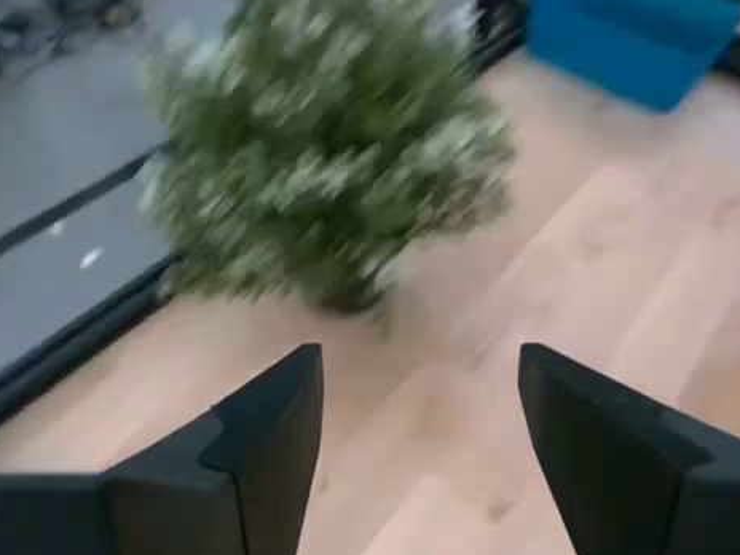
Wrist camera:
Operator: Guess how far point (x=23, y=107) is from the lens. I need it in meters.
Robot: 1.888 m
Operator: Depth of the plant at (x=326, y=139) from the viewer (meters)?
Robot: 0.209 m
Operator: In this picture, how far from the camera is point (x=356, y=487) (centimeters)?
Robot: 29.0 cm
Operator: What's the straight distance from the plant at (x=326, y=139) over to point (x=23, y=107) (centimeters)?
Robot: 216.8 cm
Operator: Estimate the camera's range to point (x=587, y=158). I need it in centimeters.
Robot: 46.0 cm
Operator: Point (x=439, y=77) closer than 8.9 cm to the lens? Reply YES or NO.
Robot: NO
